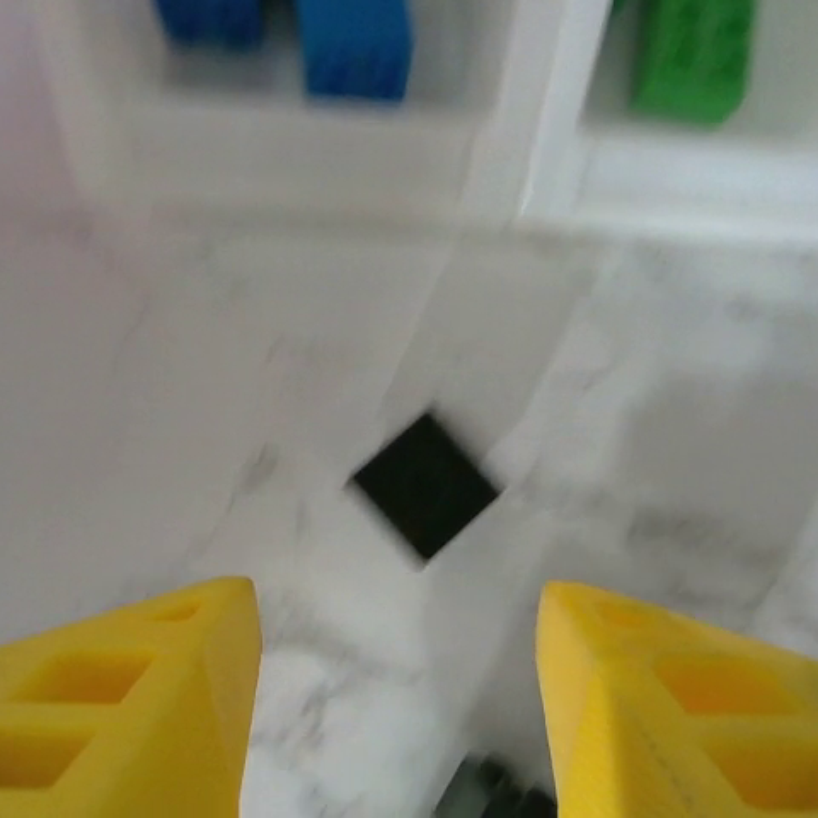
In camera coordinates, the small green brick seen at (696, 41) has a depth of 21.1cm.
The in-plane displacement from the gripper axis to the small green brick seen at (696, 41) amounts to 9.3cm right and 7.0cm up.
